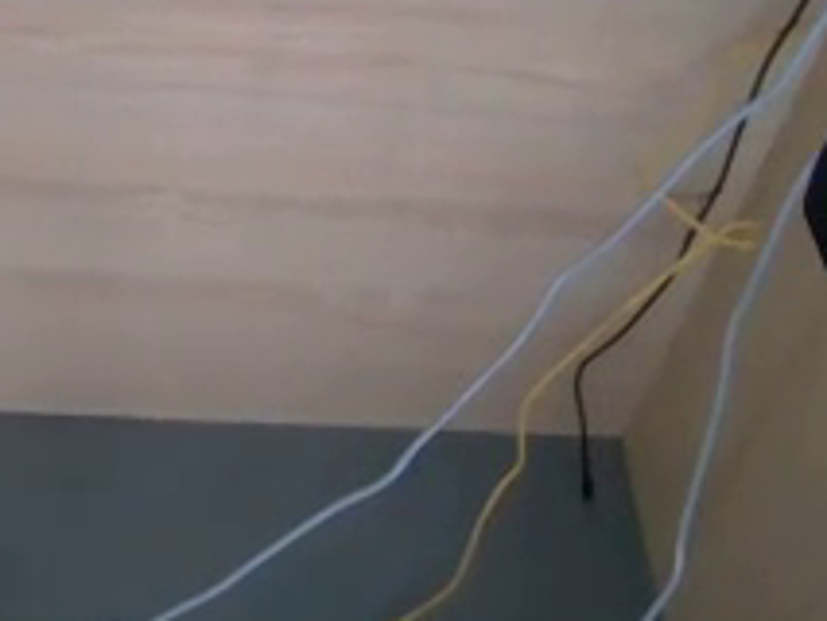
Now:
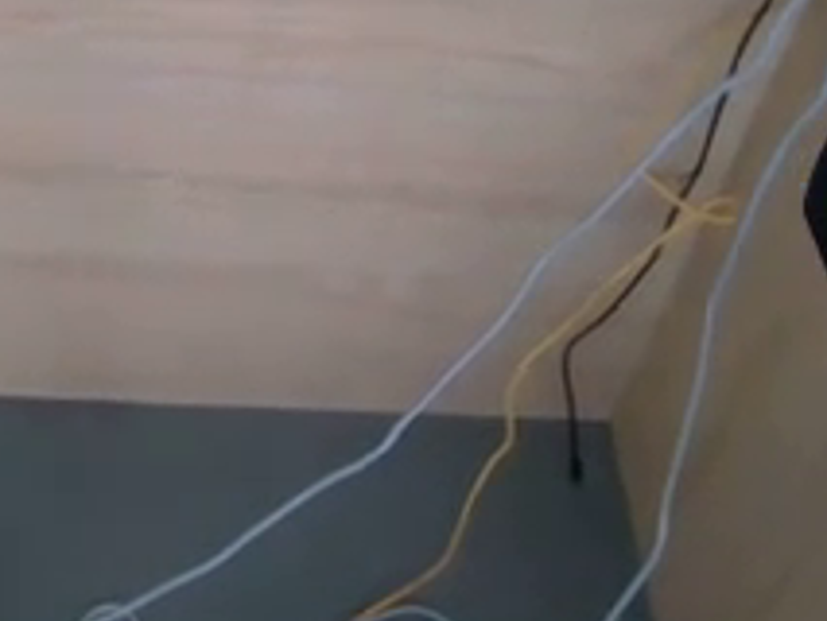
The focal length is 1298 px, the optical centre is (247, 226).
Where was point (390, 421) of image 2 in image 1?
[401, 440]
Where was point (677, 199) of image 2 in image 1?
[695, 222]
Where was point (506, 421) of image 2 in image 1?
[518, 440]
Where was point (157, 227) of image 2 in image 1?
[159, 244]
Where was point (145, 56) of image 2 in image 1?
[147, 73]
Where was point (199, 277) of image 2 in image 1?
[203, 295]
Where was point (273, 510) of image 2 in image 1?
[278, 531]
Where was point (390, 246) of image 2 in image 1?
[398, 264]
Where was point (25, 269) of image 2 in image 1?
[24, 287]
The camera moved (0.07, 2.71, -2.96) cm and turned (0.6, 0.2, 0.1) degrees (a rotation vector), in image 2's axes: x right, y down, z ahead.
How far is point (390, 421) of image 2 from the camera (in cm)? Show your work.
In image 1: (401, 440)
Lens distortion: small
With the camera's turn undone = (401, 440) rotated by (-0.6, -0.2, -0.1) degrees = (397, 454)
Parallax in y = 454 - 421 = 33 px
Pixels from centre = 454 - 226 = 228 px
Depth = (focal length · move down - pixels from centre · move ahead) / parallax = (1298 · 2.71 - 228 · (-2.96)) / 33 = (3517.58 - (-674.88)) / 33 = 4192.46 / 33 = 127.0 cm
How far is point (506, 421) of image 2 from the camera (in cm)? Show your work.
In image 1: (518, 440)
Lens distortion: small
With the camera's turn undone = (518, 440) rotated by (-0.6, -0.2, -0.1) degrees = (514, 453)
Parallax in y = 453 - 421 = 32 px
Pixels from centre = 453 - 226 = 227 px
Depth = (focal length · move down - pixels from centre · move ahead) / parallax = (1298 · 2.71 - 227 · (-2.96)) / 32 = (3517.58 - (-671.92)) / 32 = 4189.5 / 32 = 130.9 cm
